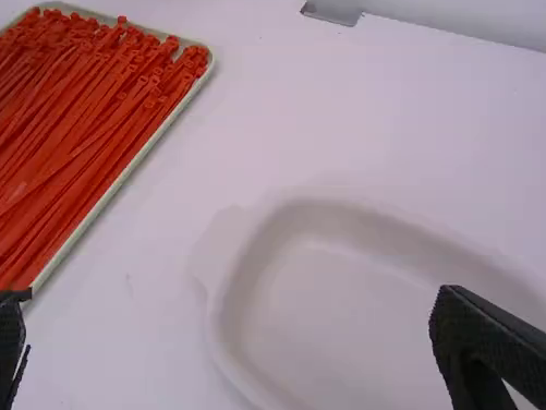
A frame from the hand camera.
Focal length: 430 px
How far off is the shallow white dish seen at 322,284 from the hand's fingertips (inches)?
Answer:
roughly 8 inches
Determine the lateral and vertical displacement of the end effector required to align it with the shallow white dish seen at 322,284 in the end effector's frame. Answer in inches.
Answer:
right: 2 inches, then down: 5 inches
